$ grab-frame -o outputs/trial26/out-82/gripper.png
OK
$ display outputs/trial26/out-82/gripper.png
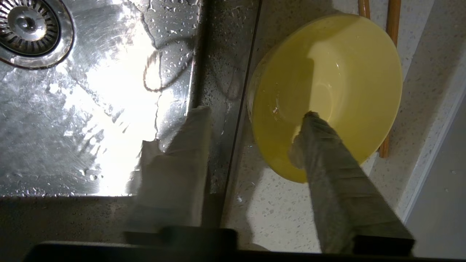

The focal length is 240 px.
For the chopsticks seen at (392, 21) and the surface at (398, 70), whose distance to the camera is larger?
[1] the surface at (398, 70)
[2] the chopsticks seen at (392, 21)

2

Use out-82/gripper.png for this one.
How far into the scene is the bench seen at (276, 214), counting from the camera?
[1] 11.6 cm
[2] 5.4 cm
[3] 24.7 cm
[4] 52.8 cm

3

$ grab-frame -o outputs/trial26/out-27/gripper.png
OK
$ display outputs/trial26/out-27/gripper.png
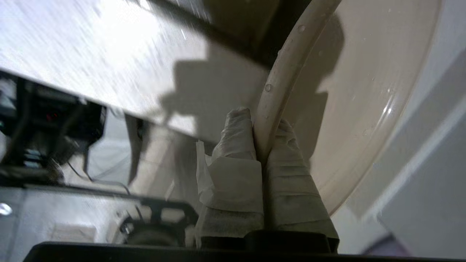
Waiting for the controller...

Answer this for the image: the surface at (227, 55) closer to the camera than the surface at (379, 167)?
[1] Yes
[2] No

1

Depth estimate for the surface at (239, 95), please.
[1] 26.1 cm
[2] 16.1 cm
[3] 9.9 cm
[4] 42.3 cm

1

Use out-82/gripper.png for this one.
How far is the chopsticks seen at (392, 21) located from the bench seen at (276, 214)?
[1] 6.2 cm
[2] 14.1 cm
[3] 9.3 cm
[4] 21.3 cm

4

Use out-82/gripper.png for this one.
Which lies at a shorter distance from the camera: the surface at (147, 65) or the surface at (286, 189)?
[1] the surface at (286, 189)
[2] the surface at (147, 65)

1

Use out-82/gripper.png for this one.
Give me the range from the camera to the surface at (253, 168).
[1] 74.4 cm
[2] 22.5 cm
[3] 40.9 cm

2

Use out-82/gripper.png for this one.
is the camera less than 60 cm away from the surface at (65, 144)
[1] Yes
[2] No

1

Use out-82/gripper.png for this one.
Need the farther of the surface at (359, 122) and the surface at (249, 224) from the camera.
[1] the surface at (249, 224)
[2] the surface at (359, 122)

1

